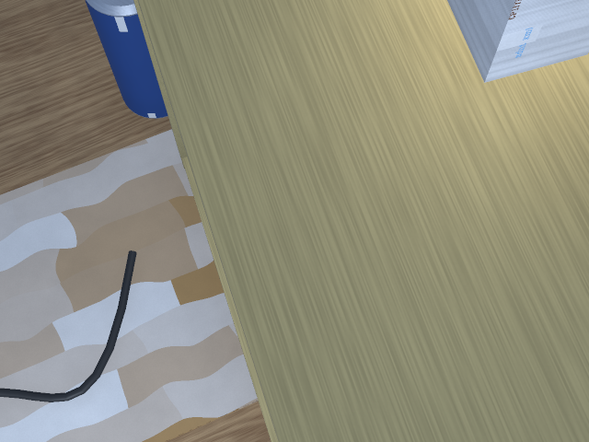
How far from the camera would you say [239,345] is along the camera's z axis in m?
0.558

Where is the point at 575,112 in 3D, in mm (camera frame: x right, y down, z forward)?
(98, -38, 290)

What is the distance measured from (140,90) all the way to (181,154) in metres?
0.053

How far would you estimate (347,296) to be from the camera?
266 mm

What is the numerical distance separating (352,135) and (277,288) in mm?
61

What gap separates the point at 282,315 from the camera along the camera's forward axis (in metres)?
0.264

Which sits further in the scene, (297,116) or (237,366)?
(237,366)

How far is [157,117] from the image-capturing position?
0.620 meters

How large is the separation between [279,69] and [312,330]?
96 millimetres

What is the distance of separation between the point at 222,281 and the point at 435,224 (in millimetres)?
301

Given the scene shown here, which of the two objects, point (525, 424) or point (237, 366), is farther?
point (237, 366)

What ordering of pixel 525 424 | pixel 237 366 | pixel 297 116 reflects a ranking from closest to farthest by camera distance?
pixel 525 424 → pixel 297 116 → pixel 237 366

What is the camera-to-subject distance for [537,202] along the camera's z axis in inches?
10.93

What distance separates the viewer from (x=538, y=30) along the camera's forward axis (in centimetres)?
27.2

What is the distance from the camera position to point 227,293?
555 mm

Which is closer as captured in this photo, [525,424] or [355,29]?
[525,424]

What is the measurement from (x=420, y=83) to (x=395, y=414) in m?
0.116

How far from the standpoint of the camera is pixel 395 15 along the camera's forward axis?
0.306 metres

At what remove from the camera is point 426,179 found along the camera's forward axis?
0.281m

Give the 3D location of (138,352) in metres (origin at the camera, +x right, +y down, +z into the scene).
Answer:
(-0.104, 0.087, 0.557)

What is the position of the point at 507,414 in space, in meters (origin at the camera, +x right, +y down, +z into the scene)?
(0.064, 0.058, 0.251)

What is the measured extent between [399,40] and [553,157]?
0.069 m

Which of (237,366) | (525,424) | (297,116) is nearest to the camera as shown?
(525,424)
